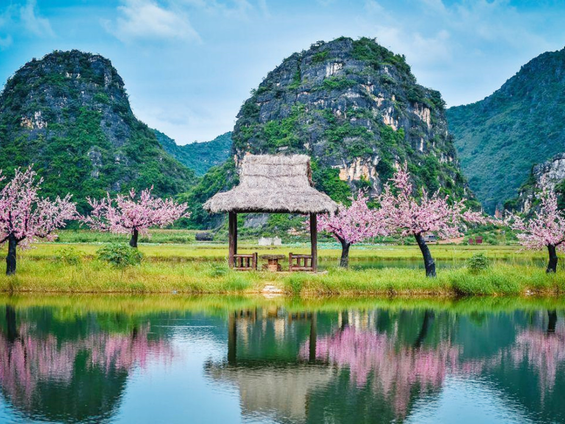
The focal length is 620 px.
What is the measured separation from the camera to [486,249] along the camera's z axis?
52.7m

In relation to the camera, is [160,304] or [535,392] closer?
[535,392]

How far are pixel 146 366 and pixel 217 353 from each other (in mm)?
1691

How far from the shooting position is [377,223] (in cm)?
2746

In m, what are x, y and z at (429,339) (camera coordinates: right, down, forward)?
(3.54, 3.07, 14.75)

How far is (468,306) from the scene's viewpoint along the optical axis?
66.1ft

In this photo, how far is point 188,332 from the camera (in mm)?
15240

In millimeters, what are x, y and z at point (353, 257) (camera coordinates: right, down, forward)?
(4820, 3074, 41794)

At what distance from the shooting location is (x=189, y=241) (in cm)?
6626

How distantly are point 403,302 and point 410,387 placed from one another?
1006cm

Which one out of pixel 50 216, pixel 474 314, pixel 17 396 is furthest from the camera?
pixel 50 216

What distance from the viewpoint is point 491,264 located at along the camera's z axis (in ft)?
92.4

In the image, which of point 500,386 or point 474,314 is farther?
point 474,314

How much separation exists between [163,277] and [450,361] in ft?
41.3

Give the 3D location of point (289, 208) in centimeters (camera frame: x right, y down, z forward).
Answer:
(29, -15, 2505)

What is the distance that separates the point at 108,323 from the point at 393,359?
25.3ft

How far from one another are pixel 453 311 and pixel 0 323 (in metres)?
12.9

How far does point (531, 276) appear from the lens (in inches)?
941

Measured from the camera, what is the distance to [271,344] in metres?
14.0

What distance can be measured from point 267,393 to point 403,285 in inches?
513

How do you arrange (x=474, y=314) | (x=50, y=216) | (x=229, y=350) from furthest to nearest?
(x=50, y=216) → (x=474, y=314) → (x=229, y=350)

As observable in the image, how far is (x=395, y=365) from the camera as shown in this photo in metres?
12.2

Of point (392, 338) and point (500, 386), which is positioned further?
point (392, 338)
